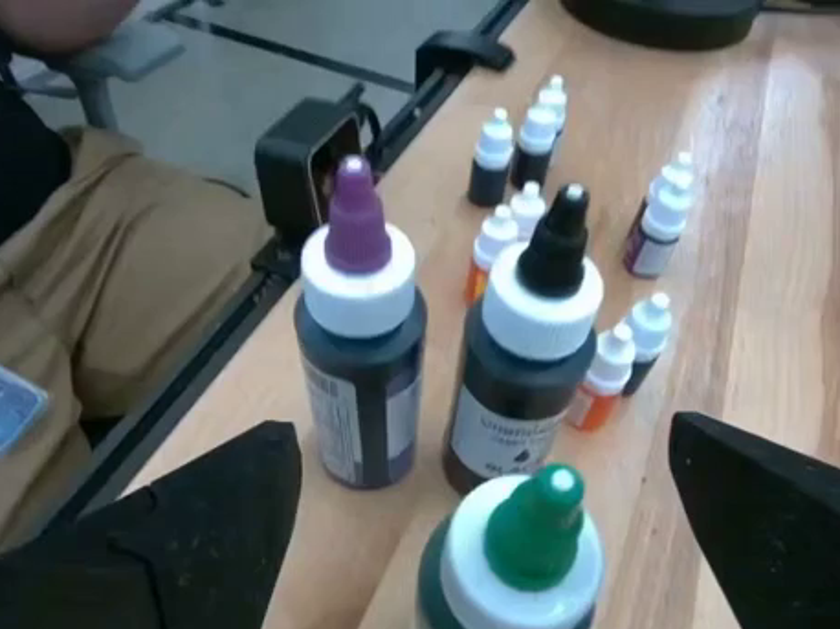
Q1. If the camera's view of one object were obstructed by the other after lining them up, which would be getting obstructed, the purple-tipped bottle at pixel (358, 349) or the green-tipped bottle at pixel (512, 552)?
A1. the purple-tipped bottle

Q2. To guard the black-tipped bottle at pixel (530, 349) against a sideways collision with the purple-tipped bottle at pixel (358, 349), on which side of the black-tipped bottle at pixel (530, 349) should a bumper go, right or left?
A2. left

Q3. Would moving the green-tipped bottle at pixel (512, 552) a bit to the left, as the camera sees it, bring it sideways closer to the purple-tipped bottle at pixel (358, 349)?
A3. yes

